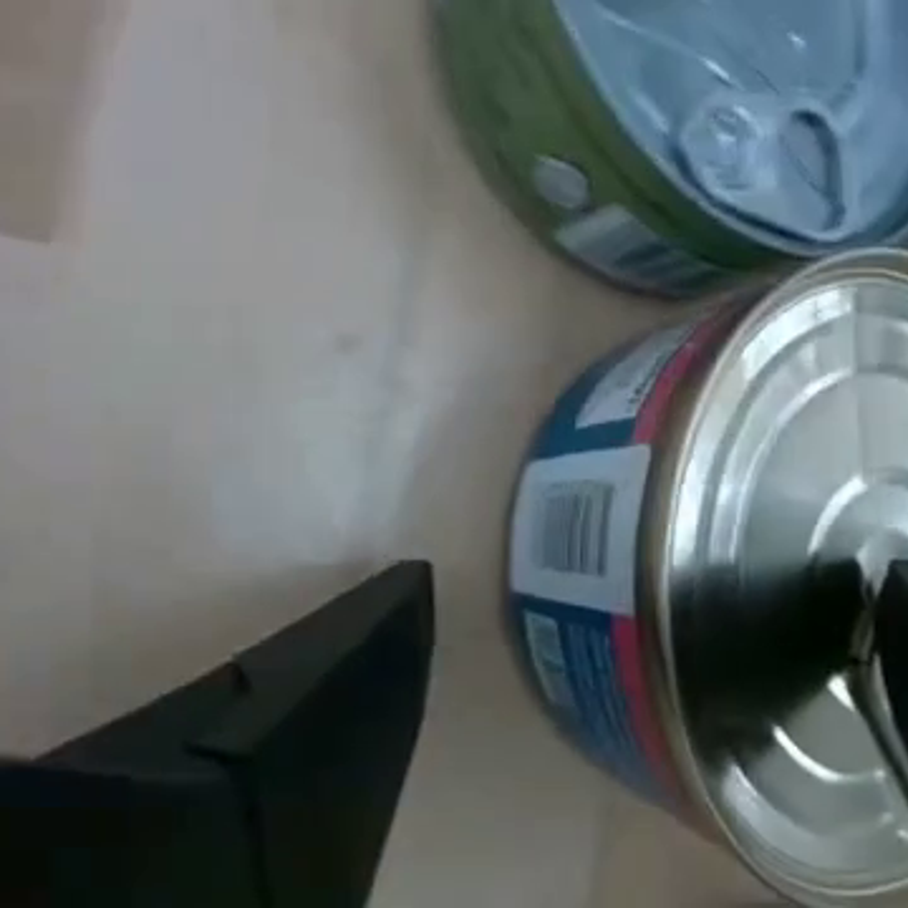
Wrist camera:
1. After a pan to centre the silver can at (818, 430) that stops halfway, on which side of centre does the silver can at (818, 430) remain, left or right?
Right.
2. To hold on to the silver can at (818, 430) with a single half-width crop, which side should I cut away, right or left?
Left.
